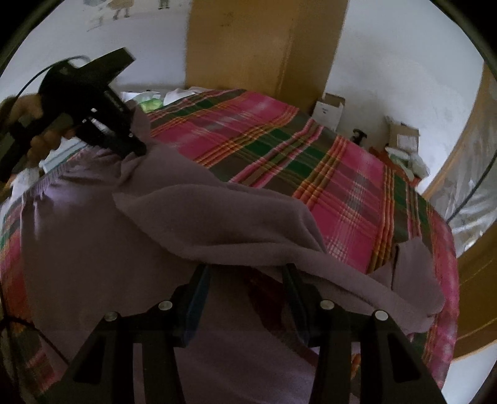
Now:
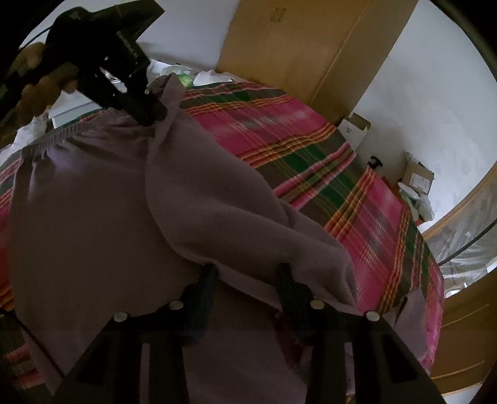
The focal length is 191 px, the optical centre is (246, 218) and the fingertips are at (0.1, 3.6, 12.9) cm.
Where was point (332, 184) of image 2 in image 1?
[299, 158]
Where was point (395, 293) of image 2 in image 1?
[390, 247]
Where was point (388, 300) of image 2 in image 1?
[382, 255]
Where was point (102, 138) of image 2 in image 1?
[87, 169]
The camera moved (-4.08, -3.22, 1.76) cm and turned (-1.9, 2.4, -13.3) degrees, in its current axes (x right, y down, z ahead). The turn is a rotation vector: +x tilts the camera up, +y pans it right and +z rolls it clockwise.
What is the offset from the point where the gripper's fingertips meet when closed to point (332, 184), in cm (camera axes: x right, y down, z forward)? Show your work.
In image 1: (299, 158)
Lens distortion: too large to triangulate
Estimated depth ≈ 27.3 cm
Right of the camera ≈ 13.4 cm
Down from the camera ≈ -5.2 cm
From the fingertips = (right, down, depth) − fingertips = (13.4, -5.2, 27.3) − (0.1, 3.6, 12.9) = (13.3, -8.8, 14.4) cm
Between the fingers? no
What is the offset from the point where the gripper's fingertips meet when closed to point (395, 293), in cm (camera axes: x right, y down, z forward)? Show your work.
In image 1: (390, 247)
Lens distortion: too large to triangulate
Estimated depth ≈ 19.6 cm
Right of the camera ≈ 21.4 cm
Down from the camera ≈ 10.8 cm
From the fingertips = (right, down, depth) − fingertips = (21.4, 10.8, 19.6) − (0.1, 3.6, 12.9) = (21.3, 7.2, 6.7) cm
Between the fingers? no
